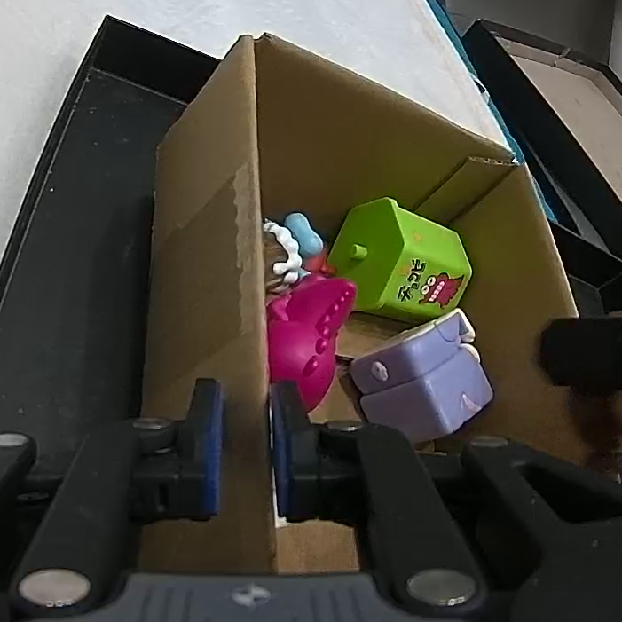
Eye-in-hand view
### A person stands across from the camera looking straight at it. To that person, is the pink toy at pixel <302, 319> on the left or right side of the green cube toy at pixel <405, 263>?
Right.

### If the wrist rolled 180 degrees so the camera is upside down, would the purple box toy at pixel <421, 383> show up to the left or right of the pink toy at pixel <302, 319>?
Left.

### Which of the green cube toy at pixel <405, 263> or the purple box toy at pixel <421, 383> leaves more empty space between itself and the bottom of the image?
The green cube toy.

